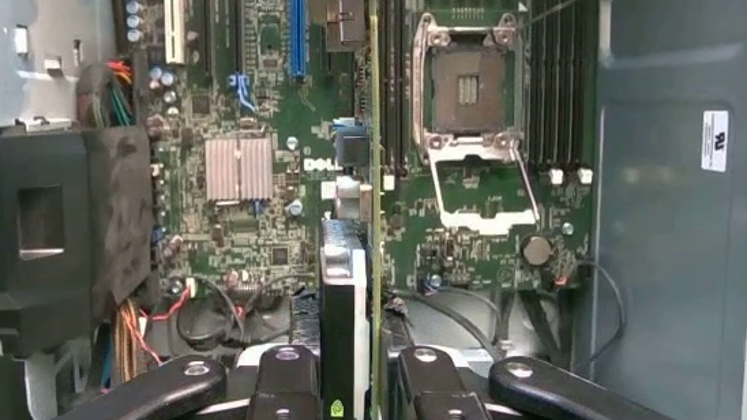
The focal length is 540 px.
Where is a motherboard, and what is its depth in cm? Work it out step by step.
Location: (254, 94)
Endpoints: (135, 70), (593, 63)
Span in the image = √((593 - 135)² + (70 - 63)²) = 458 px
True span ≈ 31.0 cm
Distance from the camera = focal length × true span / span in the image = 540 × 31.0 / 458 = 36.6 cm
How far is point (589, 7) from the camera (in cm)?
36.7
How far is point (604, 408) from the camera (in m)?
0.087
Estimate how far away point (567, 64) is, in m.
0.369
